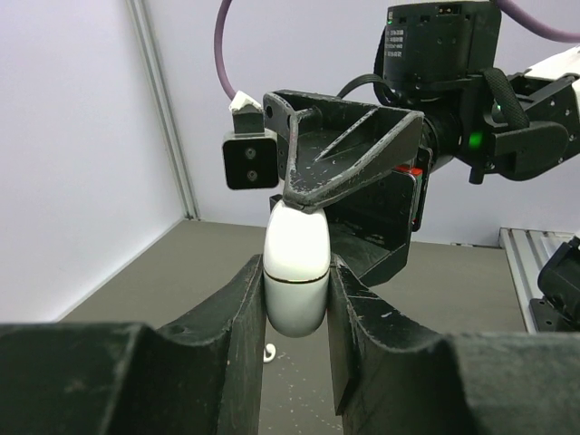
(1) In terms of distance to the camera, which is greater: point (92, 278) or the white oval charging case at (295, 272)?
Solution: Point (92, 278).
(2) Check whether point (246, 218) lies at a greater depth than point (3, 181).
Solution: Yes.
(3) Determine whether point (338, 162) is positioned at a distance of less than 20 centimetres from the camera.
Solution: Yes.
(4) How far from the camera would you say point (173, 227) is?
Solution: Approx. 86.2 centimetres.
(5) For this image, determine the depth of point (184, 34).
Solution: Approx. 72.3 centimetres.
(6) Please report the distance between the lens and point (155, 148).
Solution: Approx. 81.5 centimetres.
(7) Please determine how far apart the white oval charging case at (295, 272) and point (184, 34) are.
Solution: Approx. 76.2 centimetres.
